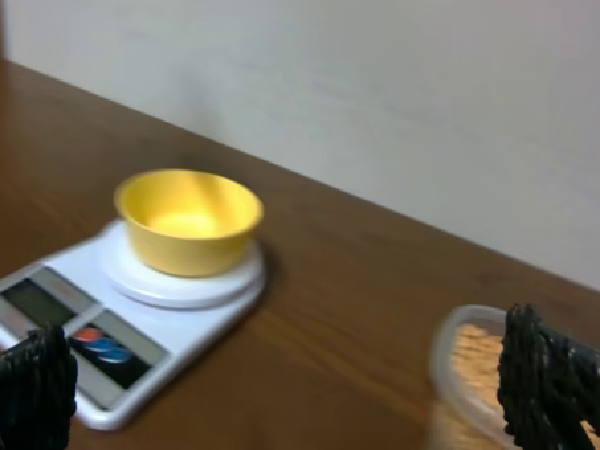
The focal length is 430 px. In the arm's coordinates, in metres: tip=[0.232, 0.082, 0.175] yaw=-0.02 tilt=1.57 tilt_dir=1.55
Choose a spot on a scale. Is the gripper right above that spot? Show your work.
Scale: at (57, 310)
Where the gripper would land: below the image
Gap right in the image ≈ -0.137 m
Gap up in the image ≈ 0.181 m
Image right, in the arm's axes = (cos(yaw), sin(yaw)) = (cos(-0.02), sin(-0.02)) = (1.000, -0.020)
Image up, in the arm's axes = (-sin(yaw), cos(yaw)) = (0.020, 1.000)
Move = gap right · image right + gap up · image up = -0.137 · (1.000, -0.020) + 0.181 · (0.020, 1.000) = (-0.133, 0.184) m
New position = tip + move = (0.232, 0.082) + (-0.133, 0.184) = (0.099, 0.266) m
Distance to move = √((-0.133)² + 0.184²) = 0.227 m
Lined up (within 0.02 m)? 0.227 ≥ 0.02, so no
